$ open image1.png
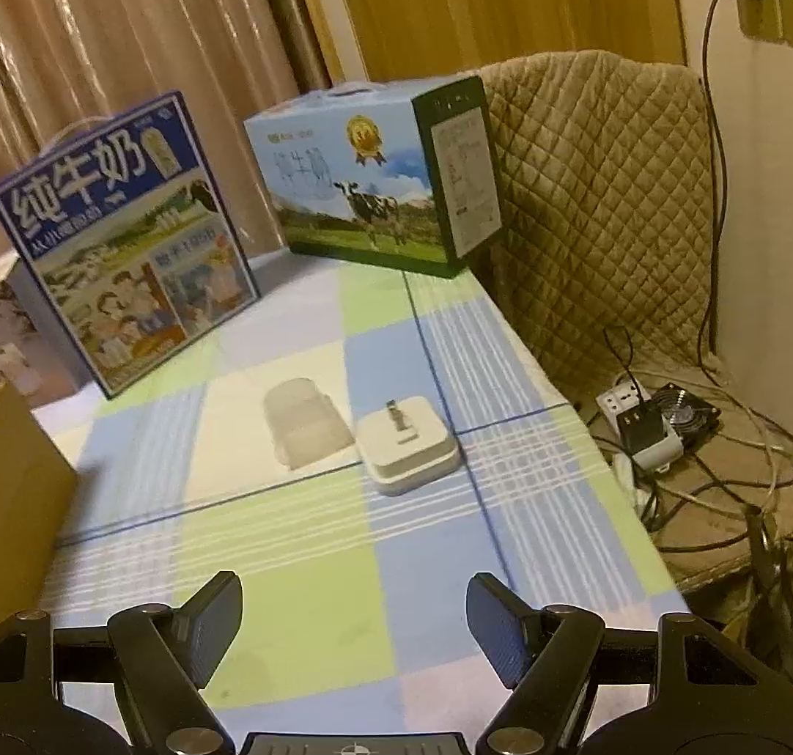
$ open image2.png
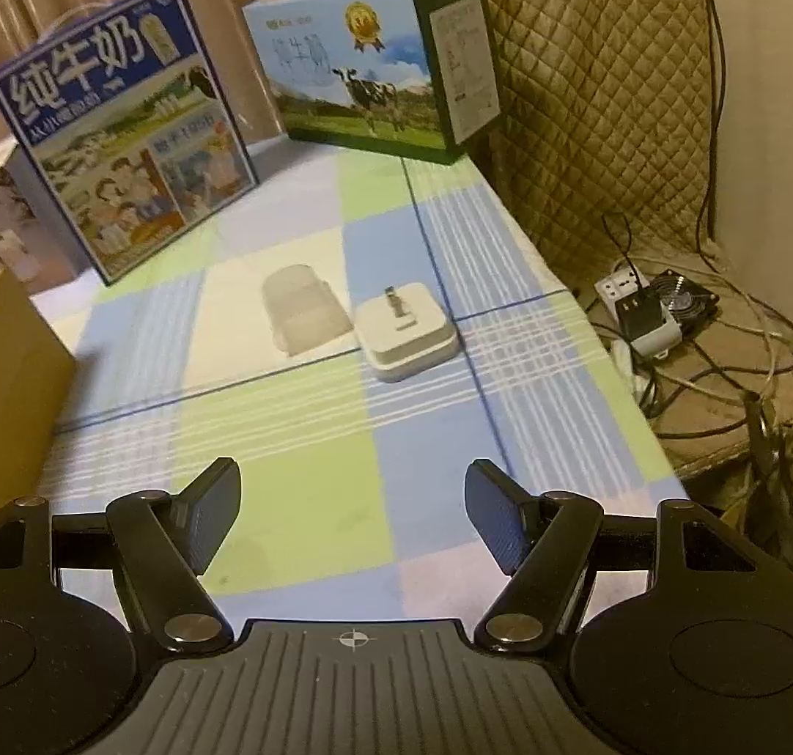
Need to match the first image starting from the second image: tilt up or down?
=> Up.
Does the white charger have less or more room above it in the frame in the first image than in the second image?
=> More.
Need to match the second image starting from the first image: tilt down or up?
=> Down.
